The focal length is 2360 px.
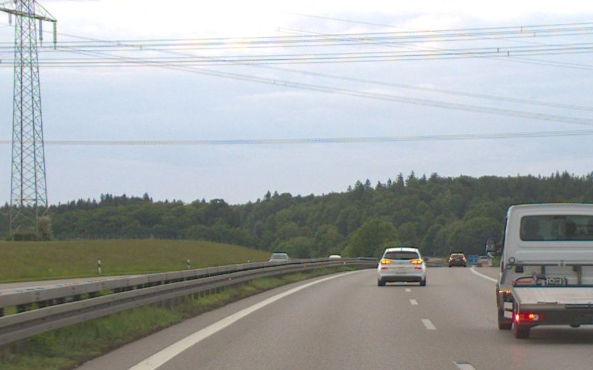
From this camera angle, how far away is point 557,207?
39009 millimetres

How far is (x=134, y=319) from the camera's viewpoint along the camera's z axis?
125ft

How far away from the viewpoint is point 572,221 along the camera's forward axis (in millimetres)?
39008

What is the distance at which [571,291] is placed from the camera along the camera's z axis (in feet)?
117

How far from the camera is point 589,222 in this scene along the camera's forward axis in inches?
1532
